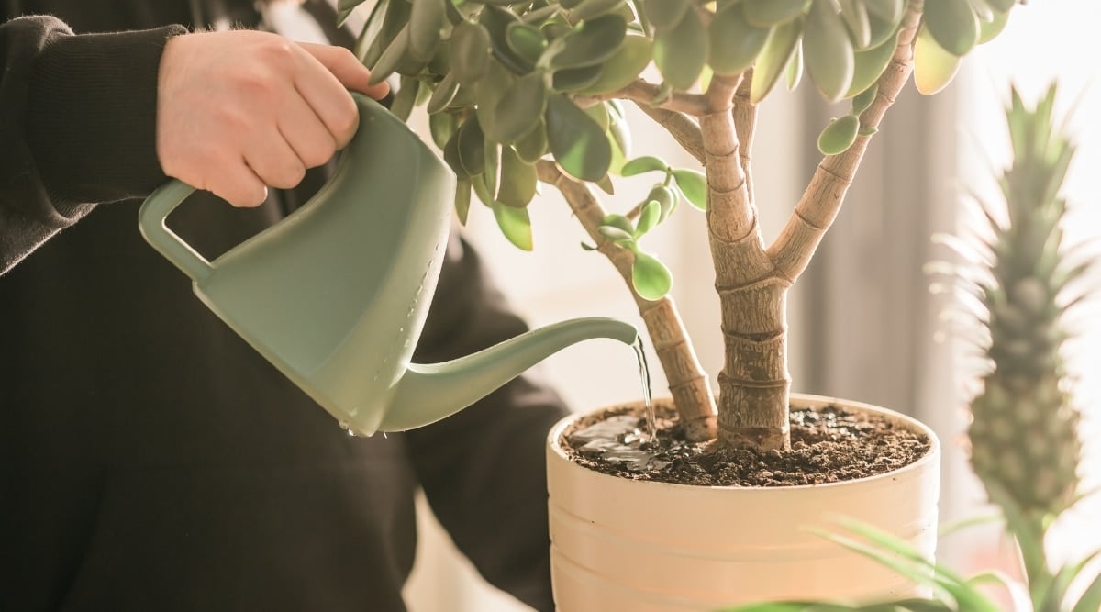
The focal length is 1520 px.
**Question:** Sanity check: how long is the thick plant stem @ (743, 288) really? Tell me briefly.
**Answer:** 8.1 in end to end.

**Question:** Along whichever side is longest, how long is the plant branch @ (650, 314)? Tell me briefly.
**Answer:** Approximately 7.5 in.

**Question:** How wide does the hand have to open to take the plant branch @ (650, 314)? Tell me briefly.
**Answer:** Around 0.8 in, I'd say.

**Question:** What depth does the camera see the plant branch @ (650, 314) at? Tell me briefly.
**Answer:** It's about 35.3 in away.

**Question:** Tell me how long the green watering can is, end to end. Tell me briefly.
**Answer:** I'd put the green watering can at 9.5 in.

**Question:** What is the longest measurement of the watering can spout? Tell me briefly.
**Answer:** I'd guess 5.4 in.

